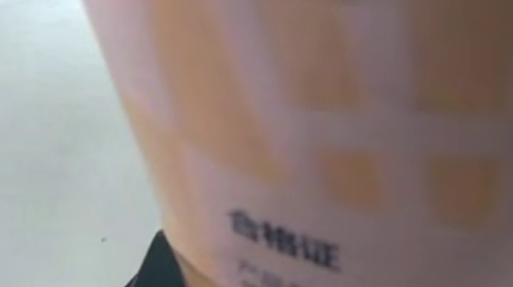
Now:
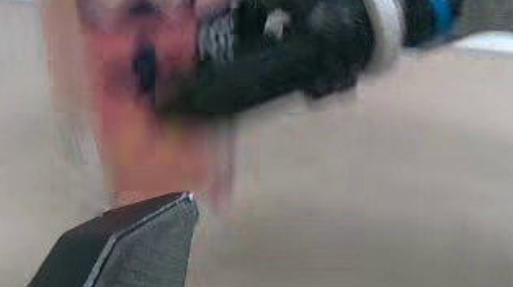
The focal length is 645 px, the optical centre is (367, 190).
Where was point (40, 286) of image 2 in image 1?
on the gripper
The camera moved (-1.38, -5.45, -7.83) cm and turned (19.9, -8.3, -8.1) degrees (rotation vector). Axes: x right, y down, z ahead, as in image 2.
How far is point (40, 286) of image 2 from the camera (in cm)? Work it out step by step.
Match in image 1: it moves with the camera, so can't triangulate
Depth by eye ≈ 6.8 cm
